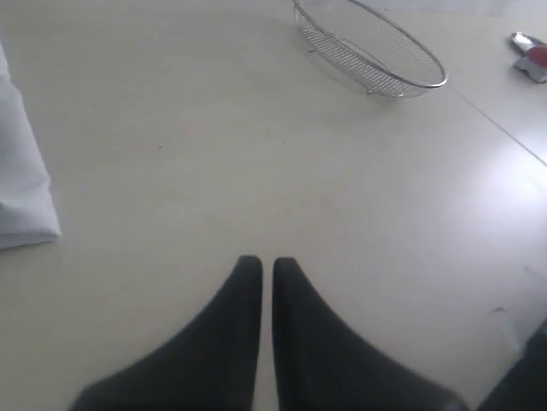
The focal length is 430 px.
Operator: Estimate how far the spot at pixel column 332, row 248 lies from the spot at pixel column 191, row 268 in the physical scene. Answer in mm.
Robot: 152 mm
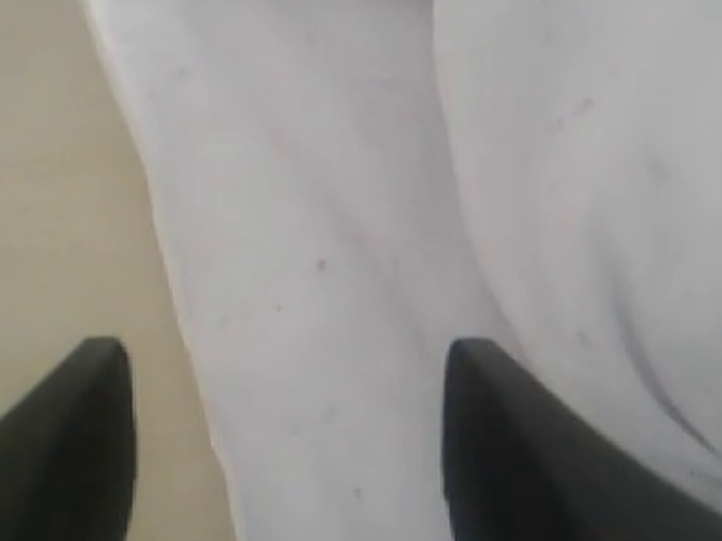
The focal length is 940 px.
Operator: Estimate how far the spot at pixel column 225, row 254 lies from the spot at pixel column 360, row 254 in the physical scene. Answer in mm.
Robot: 38 mm
